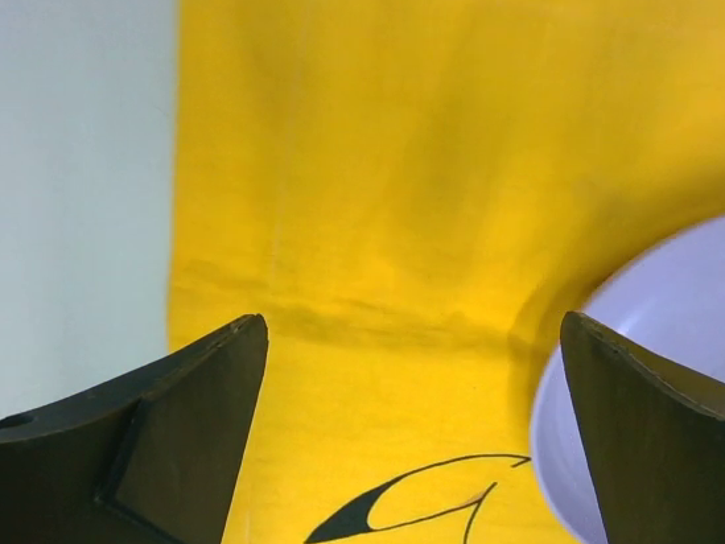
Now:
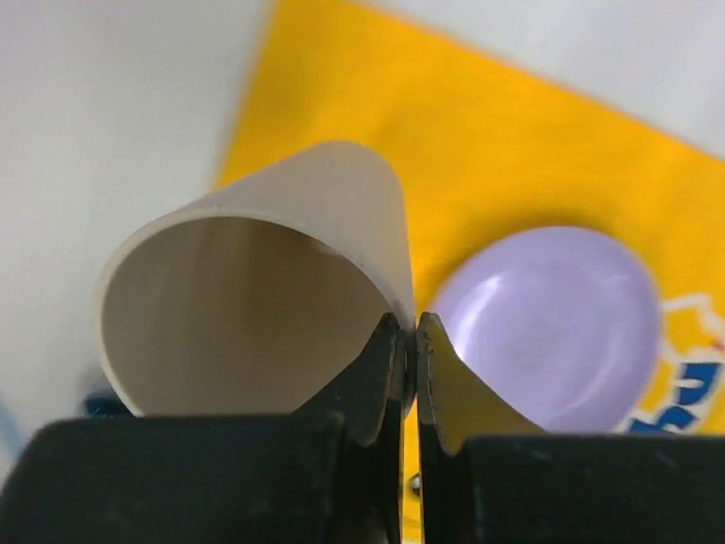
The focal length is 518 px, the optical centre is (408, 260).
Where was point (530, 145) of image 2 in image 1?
[708, 59]
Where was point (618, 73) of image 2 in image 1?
out of view
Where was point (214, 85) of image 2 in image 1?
[122, 69]
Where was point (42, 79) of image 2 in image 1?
out of view
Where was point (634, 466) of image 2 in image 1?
on the gripper
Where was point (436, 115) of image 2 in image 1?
[510, 38]
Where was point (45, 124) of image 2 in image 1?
out of view
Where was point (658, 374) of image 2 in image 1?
out of view
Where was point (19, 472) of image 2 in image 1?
on the gripper
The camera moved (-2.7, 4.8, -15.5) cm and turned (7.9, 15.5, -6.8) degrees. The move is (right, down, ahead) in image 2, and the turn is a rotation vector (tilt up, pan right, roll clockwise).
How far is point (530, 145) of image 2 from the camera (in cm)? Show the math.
Same point in image 1: (708, 59)
Lens distortion: small
With the camera's turn undone = (708, 59) rotated by (-7.9, -15.5, 6.8) degrees = (550, 178)
Shift in y = 178 - 145 = 33 px
Pixels from centre = 178 - 260 = -82 px
Depth = (focal length * move down - pixels from centre * move ahead) / shift = (518 * 4.8 - (-82) * (-15.5)) / 33 = (2486.4 - 1271) / 33 = 1215.4 / 33 = 36.8 cm
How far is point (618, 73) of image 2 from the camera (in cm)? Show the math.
Same point in image 1: out of view, so can't triangulate
Estimated depth ≈ 37.5 cm
